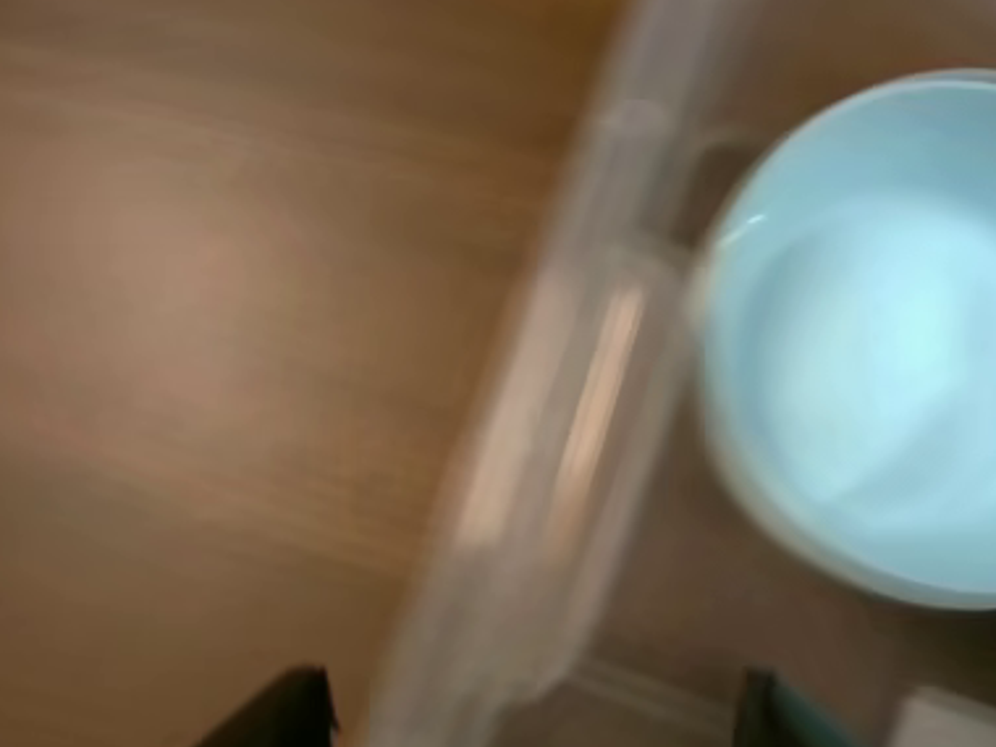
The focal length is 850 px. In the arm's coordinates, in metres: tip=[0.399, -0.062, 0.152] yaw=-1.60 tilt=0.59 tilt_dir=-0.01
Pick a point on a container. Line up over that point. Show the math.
Container: at (604, 598)
Where the gripper would land: (541, 589)
Offset right in the picture ≈ 0.018 m
Offset up in the picture ≈ -0.002 m
Picture right, in the arm's axes = (cos(yaw), sin(yaw)) = (cos(-1.60), sin(-1.60)) = (-0.029, -1.000)
Picture up, in the arm's axes = (-sin(yaw), cos(yaw)) = (1.000, -0.029)
Move = offset right × picture right + offset up × picture up = 0.018 × (-0.029, -1.000) + (-0.002) × (1.000, -0.029) = (-0.003, -0.018) m
New position = tip + move = (0.399, -0.062) + (-0.003, -0.018) = (0.396, -0.080) m
Distance to move = √((-0.003)² + (-0.018)²) = 0.018 m
Already lined up (within 0.02 m)? 0.018 < 0.02, so yes
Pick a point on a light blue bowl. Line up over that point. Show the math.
Light blue bowl: at (976, 334)
Where the gripper would land: (541, 589)
Offset right in the picture ≈ 0.117 m
Offset up in the picture ≈ 0.071 m
Picture right, in the arm's axes = (cos(yaw), sin(yaw)) = (cos(-1.60), sin(-1.60)) = (-0.029, -1.000)
Picture up, in the arm's axes = (-sin(yaw), cos(yaw)) = (1.000, -0.029)
Move = offset right × picture right + offset up × picture up = 0.117 × (-0.029, -1.000) + 0.071 × (1.000, -0.029) = (0.068, -0.119) m
New position = tip + move = (0.399, -0.062) + (0.068, -0.119) = (0.467, -0.181) m
Distance to move = √(0.068² + (-0.119)²) = 0.137 m
Already lined up (within 0.02 m)? 0.137 ≥ 0.02, so no
